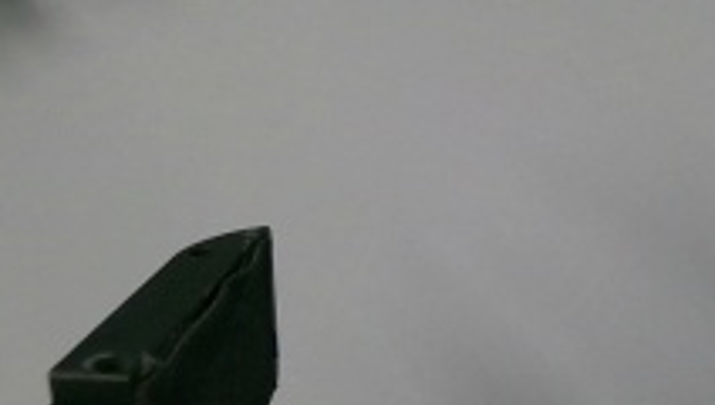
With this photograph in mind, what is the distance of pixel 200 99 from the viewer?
289 mm

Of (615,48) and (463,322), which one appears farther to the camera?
(615,48)

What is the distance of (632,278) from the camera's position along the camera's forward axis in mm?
168

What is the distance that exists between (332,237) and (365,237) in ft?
0.036

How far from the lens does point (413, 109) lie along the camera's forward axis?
0.782ft

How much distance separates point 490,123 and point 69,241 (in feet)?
0.482

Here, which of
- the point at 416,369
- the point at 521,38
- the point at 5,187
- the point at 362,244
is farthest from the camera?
the point at 5,187

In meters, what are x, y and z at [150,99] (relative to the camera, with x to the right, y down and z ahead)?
(-0.079, -0.040, 0.302)

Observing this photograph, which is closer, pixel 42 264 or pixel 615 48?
pixel 615 48

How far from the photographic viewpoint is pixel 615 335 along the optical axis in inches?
6.31

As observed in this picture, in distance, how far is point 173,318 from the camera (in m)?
0.076

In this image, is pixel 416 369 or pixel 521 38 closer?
pixel 416 369

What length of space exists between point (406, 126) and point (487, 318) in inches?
3.12

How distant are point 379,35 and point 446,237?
10.4 cm

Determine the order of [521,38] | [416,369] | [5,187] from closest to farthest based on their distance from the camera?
[416,369]
[521,38]
[5,187]

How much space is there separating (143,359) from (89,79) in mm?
285

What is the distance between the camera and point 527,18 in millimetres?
247

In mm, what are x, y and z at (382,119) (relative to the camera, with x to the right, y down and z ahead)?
(9, -27, 241)

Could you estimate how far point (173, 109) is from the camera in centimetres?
29.1

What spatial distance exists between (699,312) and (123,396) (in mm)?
132

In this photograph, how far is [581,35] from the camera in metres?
0.231

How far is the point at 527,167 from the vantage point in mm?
203

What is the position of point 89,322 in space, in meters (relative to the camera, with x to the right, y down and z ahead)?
(-0.078, 0.036, 0.231)
